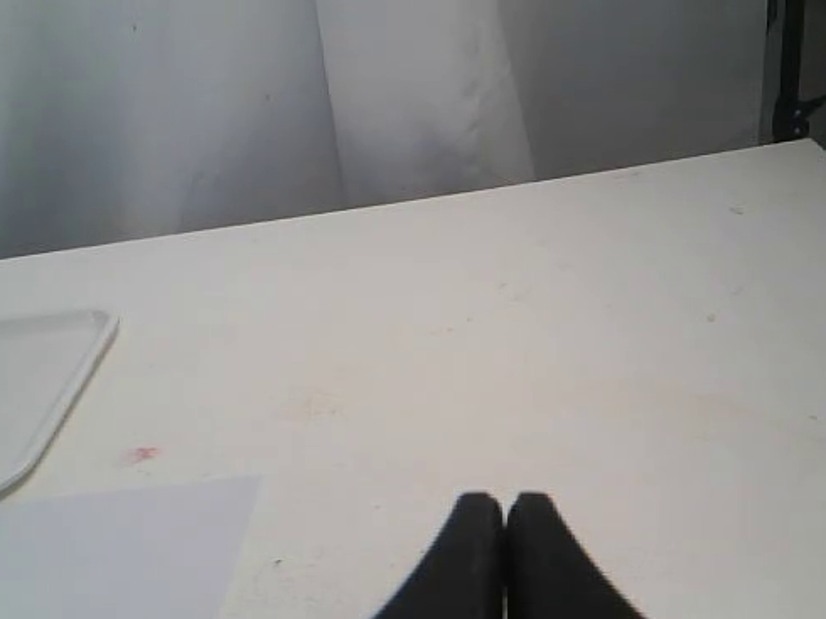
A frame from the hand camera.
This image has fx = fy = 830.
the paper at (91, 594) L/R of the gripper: left
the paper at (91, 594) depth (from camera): 359 millimeters
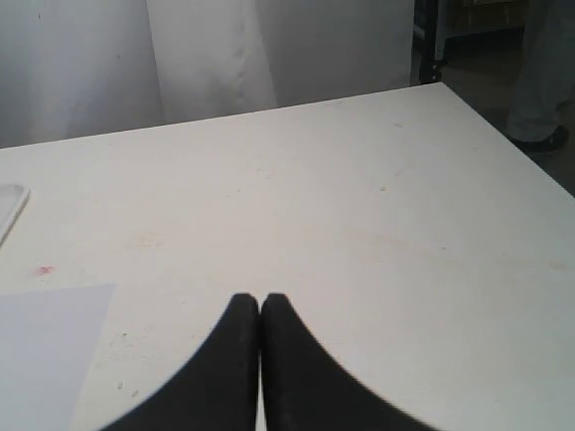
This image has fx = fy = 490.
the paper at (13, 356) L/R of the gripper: left
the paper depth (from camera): 357 millimeters
